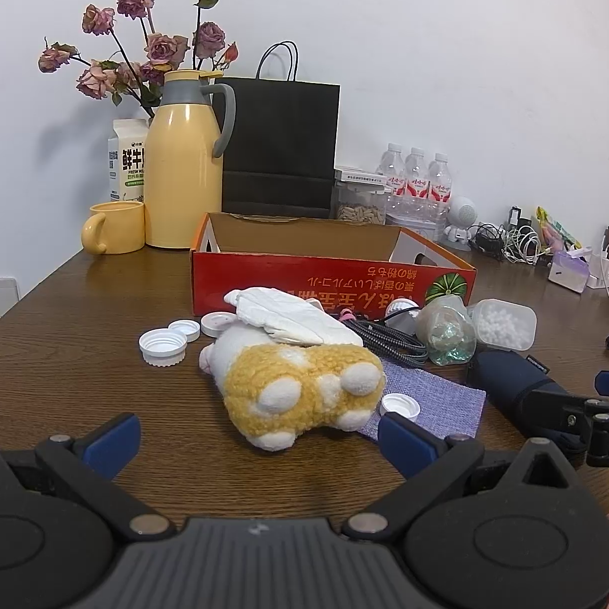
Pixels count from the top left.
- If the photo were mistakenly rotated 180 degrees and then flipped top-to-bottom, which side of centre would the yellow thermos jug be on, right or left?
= right
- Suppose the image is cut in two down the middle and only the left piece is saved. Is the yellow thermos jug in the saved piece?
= yes
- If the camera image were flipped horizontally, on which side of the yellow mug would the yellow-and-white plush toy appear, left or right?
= left
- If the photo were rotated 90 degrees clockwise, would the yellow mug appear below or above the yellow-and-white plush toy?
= above
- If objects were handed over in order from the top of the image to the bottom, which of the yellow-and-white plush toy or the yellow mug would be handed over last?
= the yellow-and-white plush toy
